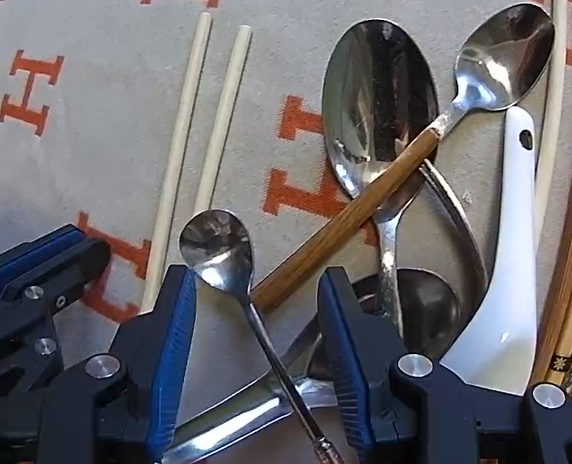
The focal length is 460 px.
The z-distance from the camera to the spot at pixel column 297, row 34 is 6 inches.
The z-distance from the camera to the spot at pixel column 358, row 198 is 6 inches.
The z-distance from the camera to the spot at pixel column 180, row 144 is 7 inches.
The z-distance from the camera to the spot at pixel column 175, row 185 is 7 inches.
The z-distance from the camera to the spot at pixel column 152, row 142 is 7 inches.
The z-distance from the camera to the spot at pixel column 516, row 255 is 5 inches.
